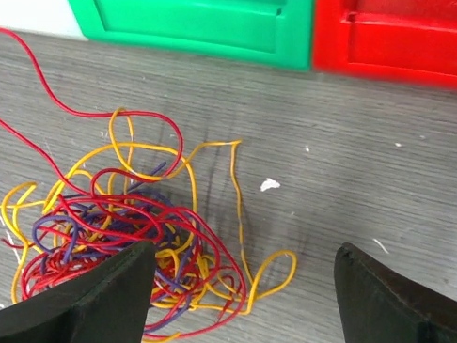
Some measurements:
Which way should the white plastic bin at 15,0 slide to get closer to the centre of the photo, left or right?
right
To fix the centring error on the white plastic bin at 15,0, should the camera be rotated left or right?
left
